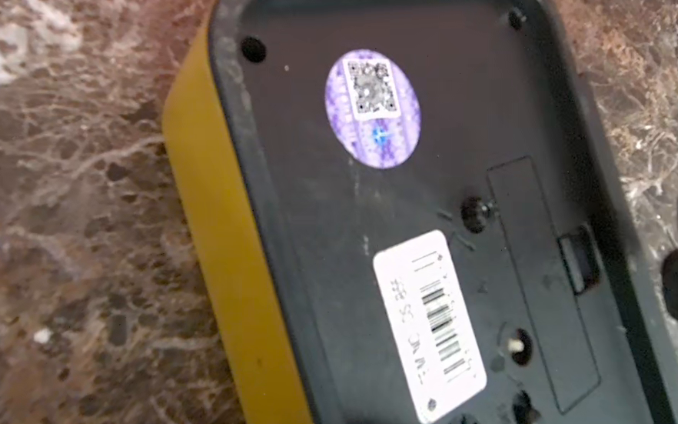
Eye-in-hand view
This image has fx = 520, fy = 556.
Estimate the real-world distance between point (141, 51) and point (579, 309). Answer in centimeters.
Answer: 12.0 centimeters
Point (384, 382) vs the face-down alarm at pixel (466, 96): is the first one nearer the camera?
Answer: Yes
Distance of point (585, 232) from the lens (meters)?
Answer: 0.133 meters
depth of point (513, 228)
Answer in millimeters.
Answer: 121 millimeters
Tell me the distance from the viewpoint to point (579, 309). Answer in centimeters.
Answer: 12.7 centimeters
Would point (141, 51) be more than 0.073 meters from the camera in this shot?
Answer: Yes
